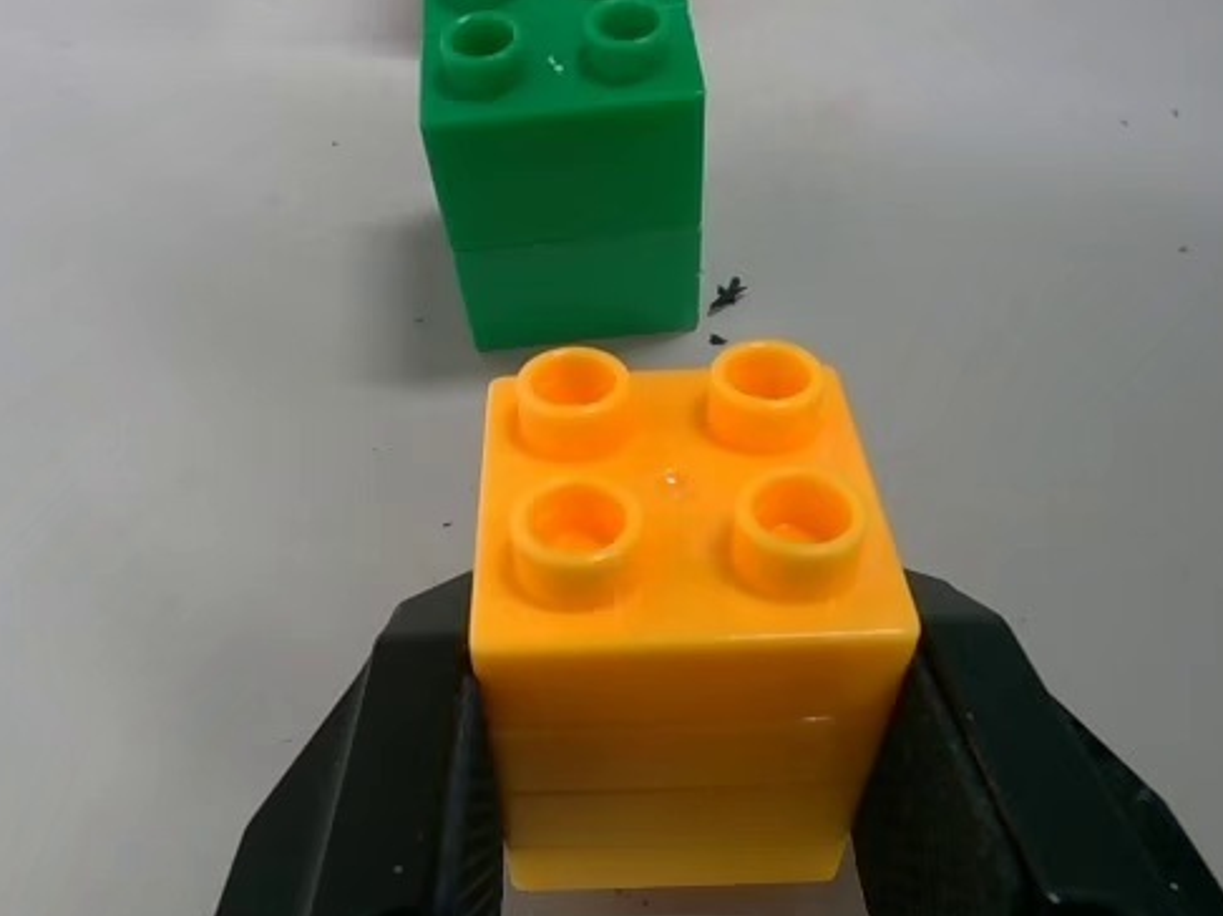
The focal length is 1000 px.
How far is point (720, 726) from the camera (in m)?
0.075
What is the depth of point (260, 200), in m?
0.166
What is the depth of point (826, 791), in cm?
8.2
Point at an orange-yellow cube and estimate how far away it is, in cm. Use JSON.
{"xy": [688, 605], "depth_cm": 7.0}
